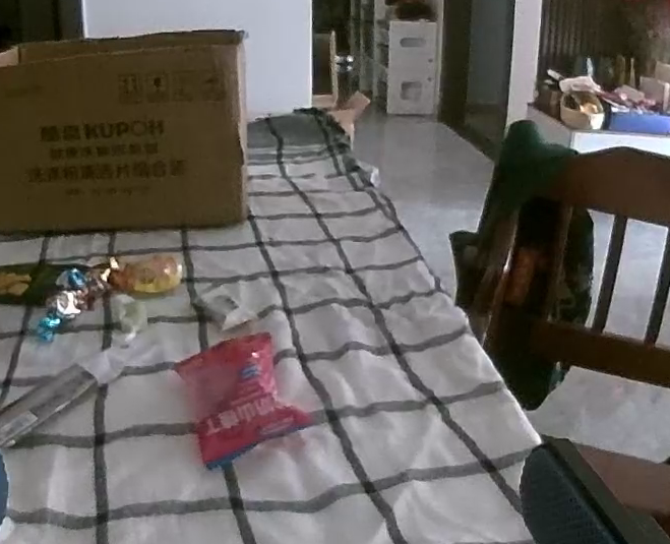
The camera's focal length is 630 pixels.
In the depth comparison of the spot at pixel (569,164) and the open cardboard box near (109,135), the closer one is the open cardboard box near (109,135).
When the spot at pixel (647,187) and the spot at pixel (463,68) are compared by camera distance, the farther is the spot at pixel (463,68).
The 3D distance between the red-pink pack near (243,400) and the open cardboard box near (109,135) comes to 26.9 centimeters.
